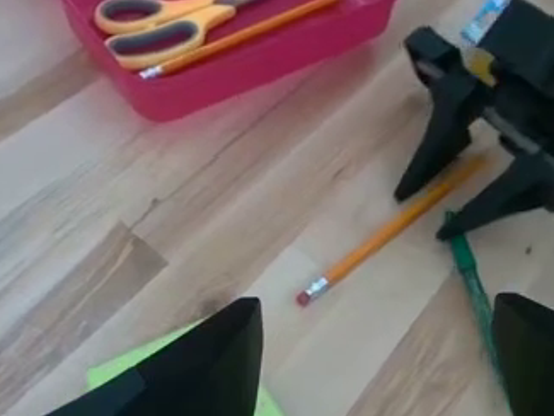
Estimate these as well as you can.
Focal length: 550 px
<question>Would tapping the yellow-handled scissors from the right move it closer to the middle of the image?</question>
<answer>no</answer>
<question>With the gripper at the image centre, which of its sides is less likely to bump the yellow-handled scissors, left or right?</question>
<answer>right</answer>
